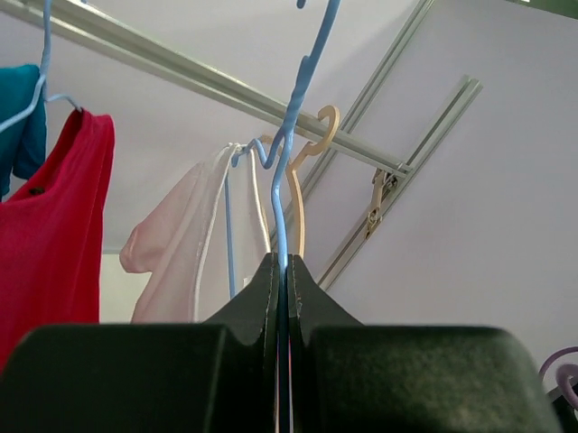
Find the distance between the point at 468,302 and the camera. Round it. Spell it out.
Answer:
Seventy-seven centimetres.
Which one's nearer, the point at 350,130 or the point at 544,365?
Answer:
The point at 544,365.
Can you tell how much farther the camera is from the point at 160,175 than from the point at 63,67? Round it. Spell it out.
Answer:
Twenty-four centimetres.
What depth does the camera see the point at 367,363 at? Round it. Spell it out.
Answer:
Three centimetres.
